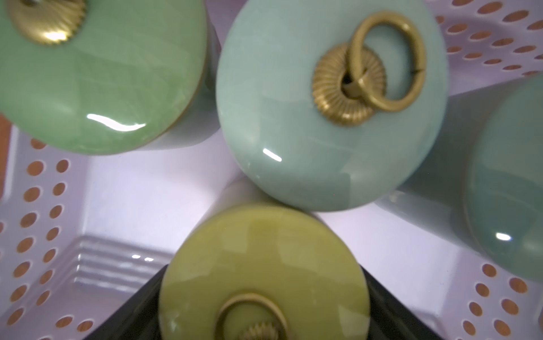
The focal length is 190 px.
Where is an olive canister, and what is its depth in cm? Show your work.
Position in the image: (264, 276)
Opposite edges: (173, 259), (355, 259)
Apparent size = 355 - 173 = 182 px
Actual size ~ 6.2 cm
Distance from the camera = focal length * actual size / apparent size = 190 * 6.2 / 182 = 6.5 cm
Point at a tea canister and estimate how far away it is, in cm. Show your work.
Position in the image: (327, 143)
Opposite edges: (217, 105), (445, 105)
Apparent size = 445 - 217 = 228 px
Actual size ~ 7.6 cm
Distance from the camera = focal length * actual size / apparent size = 190 * 7.6 / 228 = 6.3 cm
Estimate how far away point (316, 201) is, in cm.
6.7
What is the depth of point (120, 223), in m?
0.147
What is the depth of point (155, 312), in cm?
7.4
